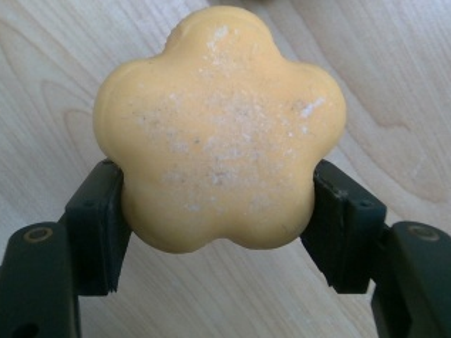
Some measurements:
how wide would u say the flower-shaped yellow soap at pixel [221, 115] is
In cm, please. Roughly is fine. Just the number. 6
